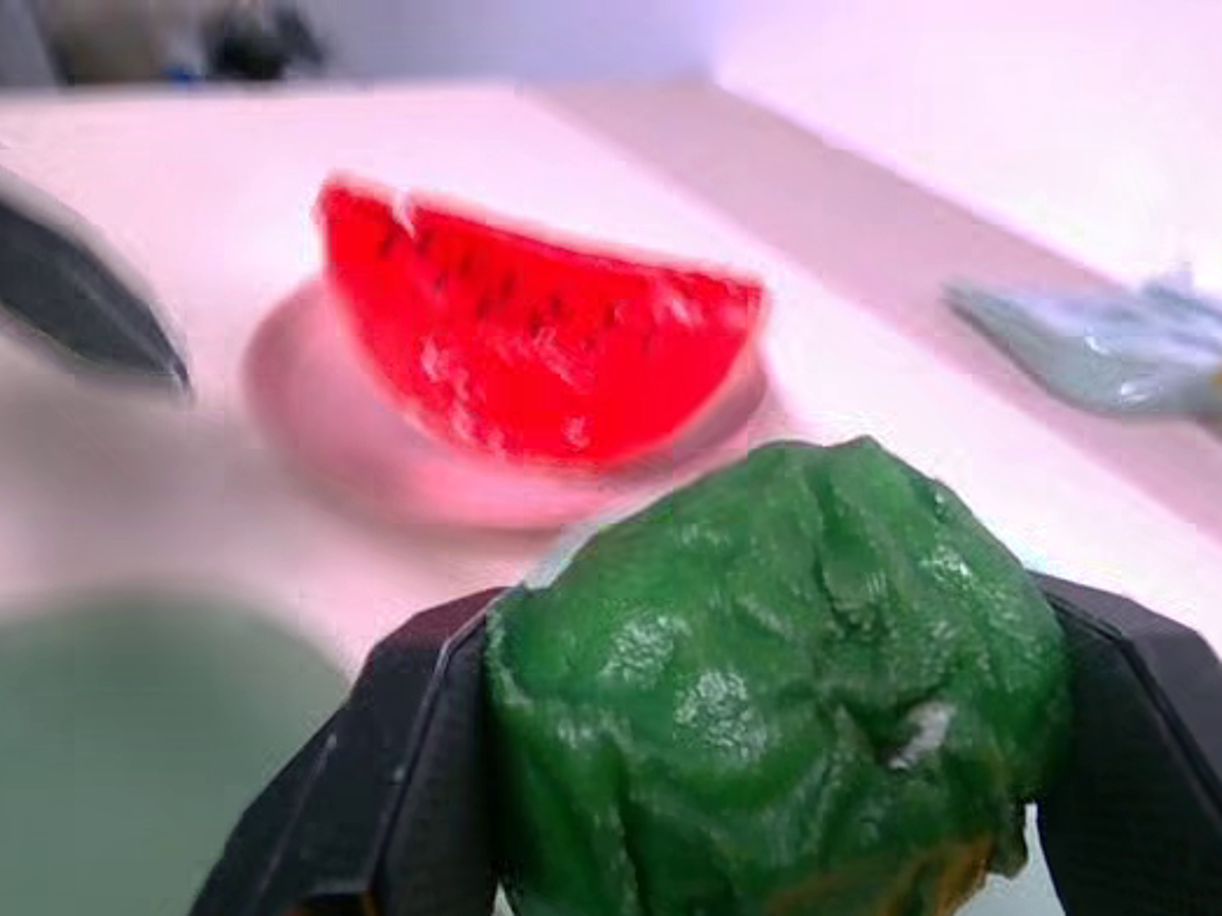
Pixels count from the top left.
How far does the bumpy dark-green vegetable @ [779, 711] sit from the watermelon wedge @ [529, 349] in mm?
approximately 275mm
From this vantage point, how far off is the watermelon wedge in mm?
approximately 326mm
